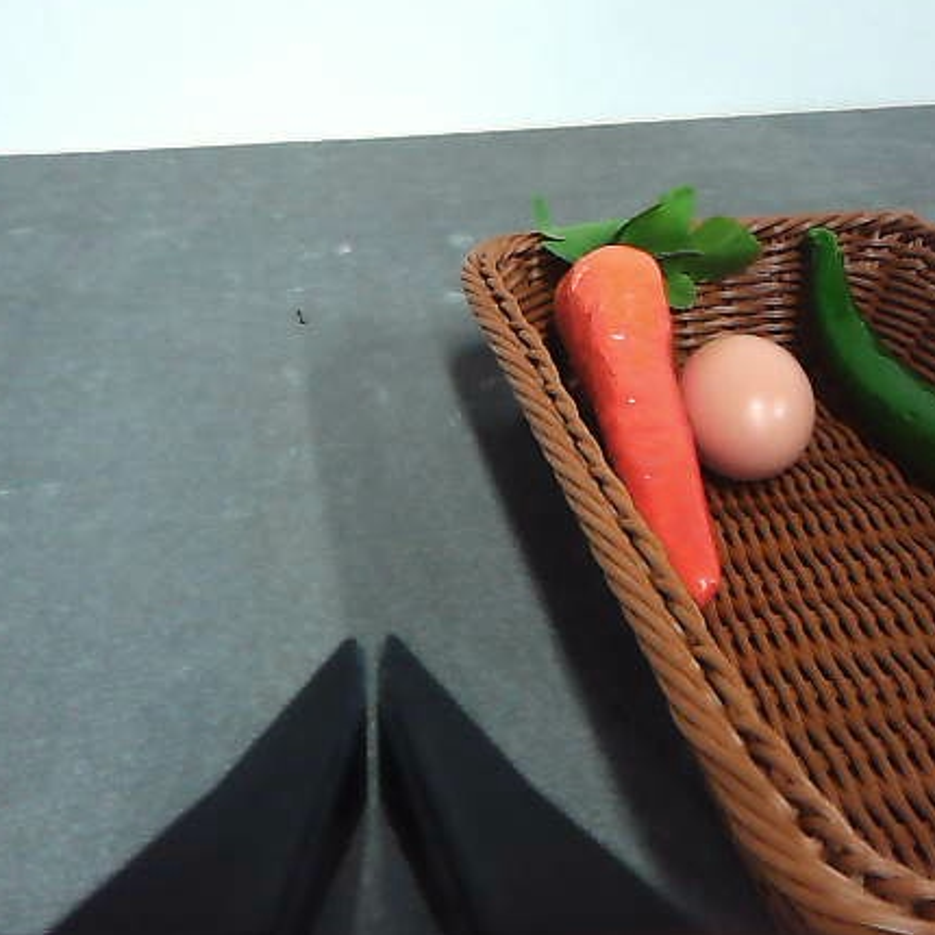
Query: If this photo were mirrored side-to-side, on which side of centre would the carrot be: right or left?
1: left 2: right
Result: 1
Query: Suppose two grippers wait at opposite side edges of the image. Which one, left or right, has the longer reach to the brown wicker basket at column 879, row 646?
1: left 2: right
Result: 1
